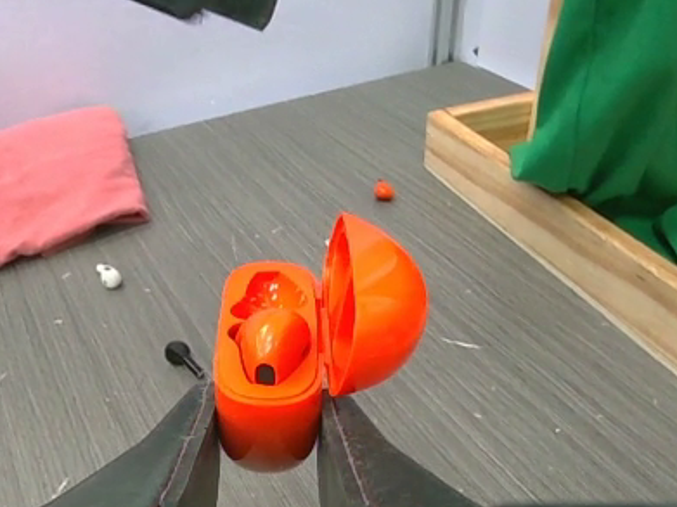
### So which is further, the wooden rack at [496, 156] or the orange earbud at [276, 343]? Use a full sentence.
Checking the wooden rack at [496, 156] against the orange earbud at [276, 343], the farther from the camera turns out to be the wooden rack.

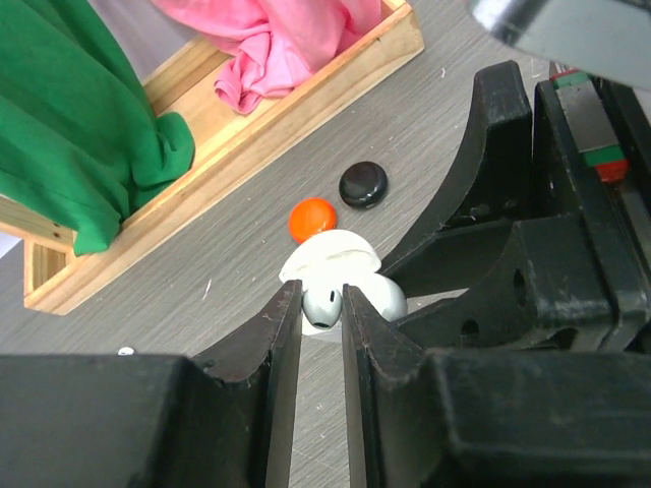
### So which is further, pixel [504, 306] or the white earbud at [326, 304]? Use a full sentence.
Checking pixel [504, 306] against the white earbud at [326, 304], the farther from the camera turns out to be the white earbud at [326, 304].

